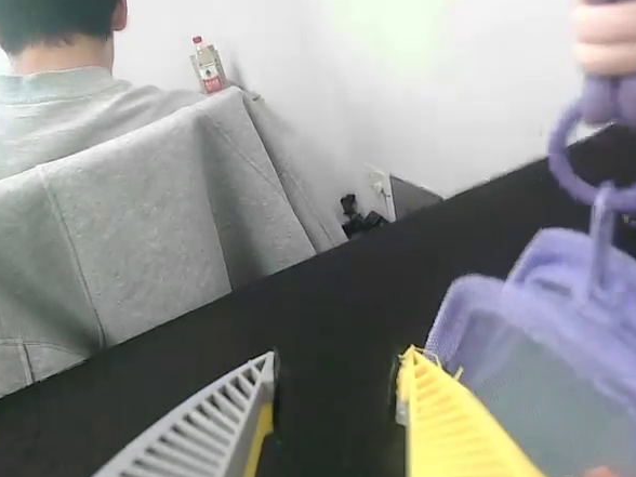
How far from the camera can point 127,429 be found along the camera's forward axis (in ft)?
1.258

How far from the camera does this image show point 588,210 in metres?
0.458

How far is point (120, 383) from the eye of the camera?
0.431m

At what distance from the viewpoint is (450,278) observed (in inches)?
17.00

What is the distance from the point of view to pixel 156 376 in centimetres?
42.5

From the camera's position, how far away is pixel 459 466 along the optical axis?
0.088 metres

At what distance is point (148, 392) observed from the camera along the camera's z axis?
0.412m

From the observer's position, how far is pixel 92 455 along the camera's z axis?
372mm

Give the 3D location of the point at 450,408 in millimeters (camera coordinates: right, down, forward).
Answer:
(27, 35, 103)

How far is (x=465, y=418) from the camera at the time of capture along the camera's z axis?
0.099 m
